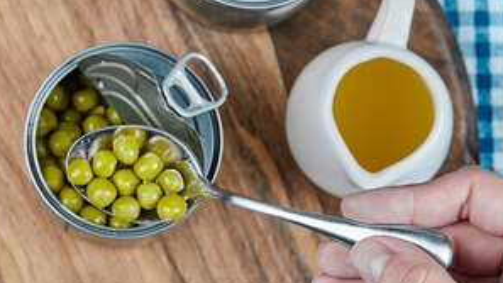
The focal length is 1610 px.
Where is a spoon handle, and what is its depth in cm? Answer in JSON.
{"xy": [348, 226], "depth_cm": 60.4}
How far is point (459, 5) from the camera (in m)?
0.764
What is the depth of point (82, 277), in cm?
67.3
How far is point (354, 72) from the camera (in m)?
0.642
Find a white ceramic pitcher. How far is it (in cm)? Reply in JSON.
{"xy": [322, 122], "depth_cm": 63.3}
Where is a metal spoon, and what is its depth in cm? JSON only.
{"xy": [258, 205], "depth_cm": 62.0}
